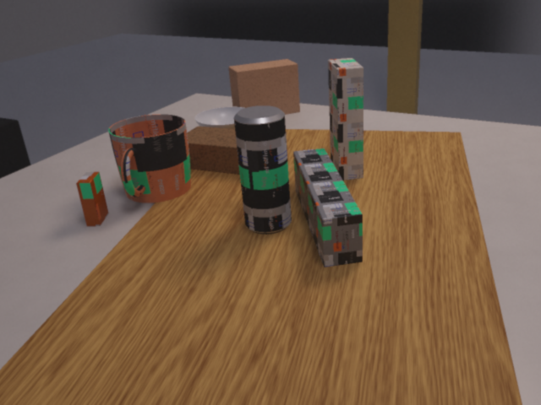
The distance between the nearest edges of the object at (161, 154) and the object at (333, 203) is 137 mm.
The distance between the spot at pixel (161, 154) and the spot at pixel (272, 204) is 170 mm.
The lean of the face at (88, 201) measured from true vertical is 0 deg.
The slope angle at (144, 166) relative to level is 87 deg.
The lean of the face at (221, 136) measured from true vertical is 90 deg.
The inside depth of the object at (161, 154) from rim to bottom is 81 mm.
